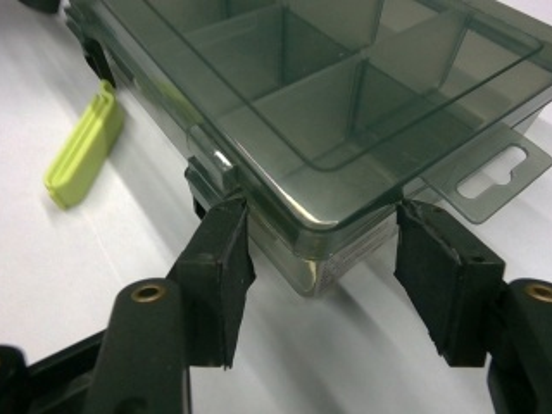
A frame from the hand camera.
1. The box at 342,95: more than 5 centimeters from the lens or not?
yes
2. Work out whether the spot at 107,192 or the spot at 426,287 is the more distant one.
the spot at 107,192
3. the depth at the green clip at 85,156? Measure in centimeters. A rough figure will do.
roughly 15 centimeters
4. How far is the spot at 364,397 to the green clip at 85,156? Measure in centimeters. A rough figure will do.
roughly 13 centimeters
5. Which is farther from the spot the photo was taken from, the spot at 371,171 or the spot at 76,59?
the spot at 76,59
6. Estimate depth: the spot at 257,356. Measure in centimeters. A rough figure will do.
roughly 11 centimeters
